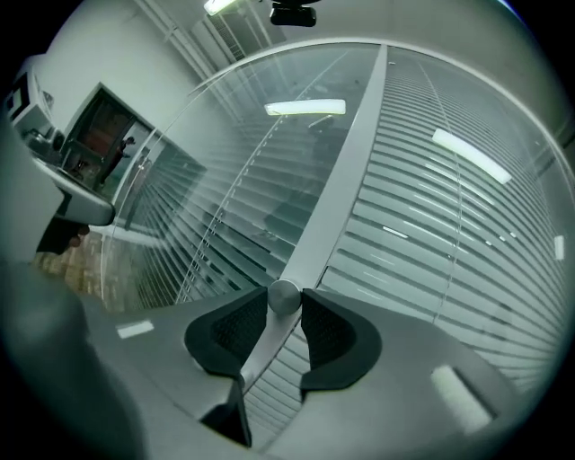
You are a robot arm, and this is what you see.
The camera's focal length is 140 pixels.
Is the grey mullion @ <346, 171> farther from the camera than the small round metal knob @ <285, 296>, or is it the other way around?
The grey mullion, it's more distant.
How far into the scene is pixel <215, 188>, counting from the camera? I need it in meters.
Its depth is about 0.237 m.
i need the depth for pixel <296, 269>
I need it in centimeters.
That's 12.2 cm.
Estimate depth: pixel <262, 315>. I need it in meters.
0.092 m, roughly.
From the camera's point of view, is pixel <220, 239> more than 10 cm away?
yes
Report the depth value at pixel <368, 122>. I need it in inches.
Depth: 5.6 in.
